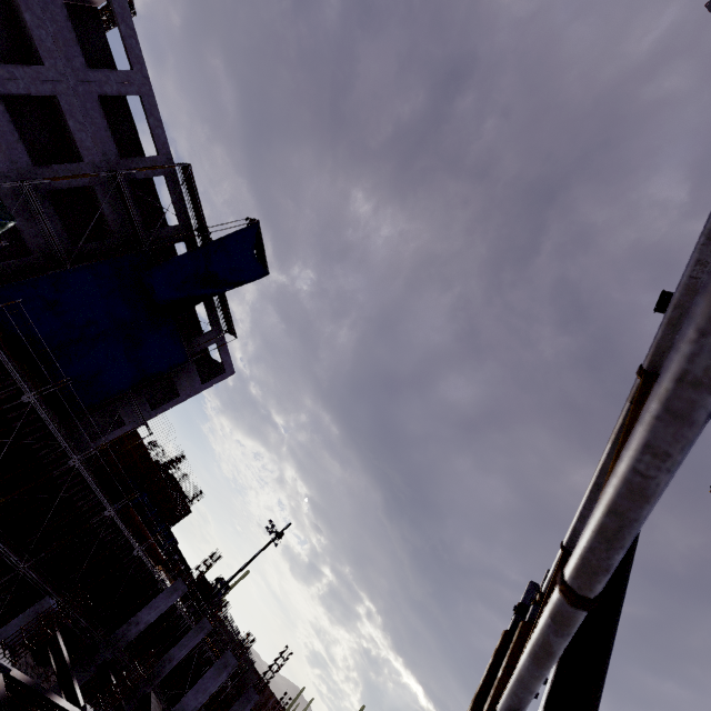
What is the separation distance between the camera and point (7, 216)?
886 centimetres

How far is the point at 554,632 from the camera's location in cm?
43

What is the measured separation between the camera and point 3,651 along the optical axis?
8953mm

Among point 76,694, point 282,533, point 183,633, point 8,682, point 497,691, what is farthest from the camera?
point 282,533

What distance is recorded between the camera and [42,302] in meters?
18.2

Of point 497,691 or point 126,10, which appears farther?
point 126,10

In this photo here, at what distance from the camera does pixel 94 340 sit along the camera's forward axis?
2047 centimetres

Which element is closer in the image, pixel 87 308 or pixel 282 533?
pixel 87 308

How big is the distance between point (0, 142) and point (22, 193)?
268 cm

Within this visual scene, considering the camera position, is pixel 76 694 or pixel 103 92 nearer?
pixel 76 694

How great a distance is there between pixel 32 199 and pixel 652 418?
958 inches

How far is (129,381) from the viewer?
22625 millimetres

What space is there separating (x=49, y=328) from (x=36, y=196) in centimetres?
647

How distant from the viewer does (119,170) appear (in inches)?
788

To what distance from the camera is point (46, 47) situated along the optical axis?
16.6m

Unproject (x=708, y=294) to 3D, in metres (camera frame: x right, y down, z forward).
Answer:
(0.21, -0.04, 0.21)

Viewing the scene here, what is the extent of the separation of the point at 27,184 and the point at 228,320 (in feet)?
43.8

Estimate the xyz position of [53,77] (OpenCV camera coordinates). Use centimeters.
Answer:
(-1450, -1338, 1709)

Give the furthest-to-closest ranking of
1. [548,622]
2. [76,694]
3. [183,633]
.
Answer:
[183,633], [76,694], [548,622]

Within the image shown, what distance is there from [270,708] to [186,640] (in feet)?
82.3

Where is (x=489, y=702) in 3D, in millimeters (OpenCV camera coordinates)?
(380, 985, 1009)

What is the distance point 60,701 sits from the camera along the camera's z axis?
1074 cm

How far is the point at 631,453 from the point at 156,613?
25106mm
